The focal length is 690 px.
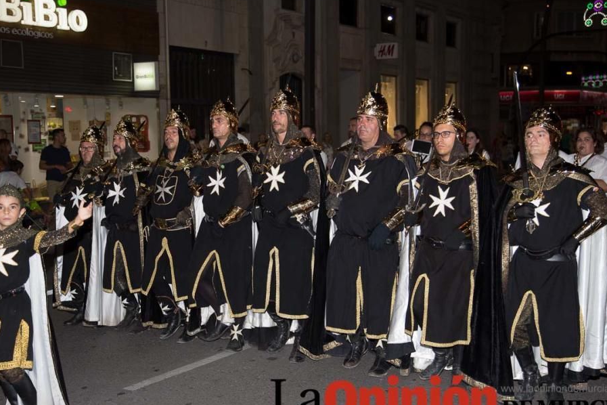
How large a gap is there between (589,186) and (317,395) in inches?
100

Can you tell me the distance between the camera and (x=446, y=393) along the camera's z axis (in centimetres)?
538

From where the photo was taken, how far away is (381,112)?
5.94 meters

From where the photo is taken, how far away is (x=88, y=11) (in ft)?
54.4

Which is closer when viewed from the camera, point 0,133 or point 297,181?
point 297,181

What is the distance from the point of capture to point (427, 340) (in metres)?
5.47

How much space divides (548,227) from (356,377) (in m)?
1.99

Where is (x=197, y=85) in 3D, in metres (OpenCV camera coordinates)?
(-2.96, -3.28, 19.34)

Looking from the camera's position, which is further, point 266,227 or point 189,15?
point 189,15

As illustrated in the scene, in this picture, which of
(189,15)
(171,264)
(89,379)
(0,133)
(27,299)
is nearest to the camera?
(27,299)

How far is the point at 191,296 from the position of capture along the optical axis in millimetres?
6564

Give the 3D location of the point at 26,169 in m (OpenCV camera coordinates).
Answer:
(-6.59, -0.78, 16.34)

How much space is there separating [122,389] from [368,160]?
2.77 m

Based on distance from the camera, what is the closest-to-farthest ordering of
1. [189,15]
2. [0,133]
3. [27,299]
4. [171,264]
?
[27,299], [171,264], [0,133], [189,15]

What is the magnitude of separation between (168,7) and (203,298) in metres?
13.2

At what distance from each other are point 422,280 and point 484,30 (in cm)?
3293

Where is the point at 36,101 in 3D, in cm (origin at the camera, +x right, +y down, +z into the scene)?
(-630, -238, 1618)

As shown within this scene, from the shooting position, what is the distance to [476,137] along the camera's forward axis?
9046 millimetres

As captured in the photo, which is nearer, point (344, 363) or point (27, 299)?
point (27, 299)

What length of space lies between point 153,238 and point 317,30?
1773 centimetres

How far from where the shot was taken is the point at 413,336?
598 centimetres

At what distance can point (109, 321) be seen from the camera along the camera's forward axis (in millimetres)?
7266

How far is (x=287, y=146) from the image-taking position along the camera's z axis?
6.41 metres
